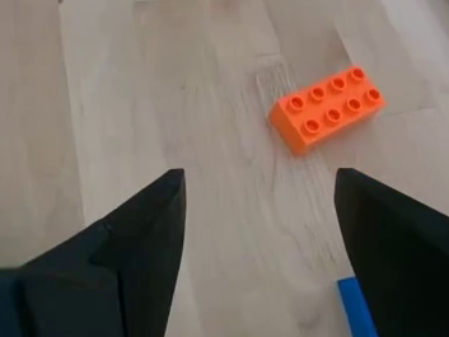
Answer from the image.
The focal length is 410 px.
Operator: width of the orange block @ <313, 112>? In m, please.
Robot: 0.03 meters.
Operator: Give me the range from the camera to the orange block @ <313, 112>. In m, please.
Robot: 0.24 meters.
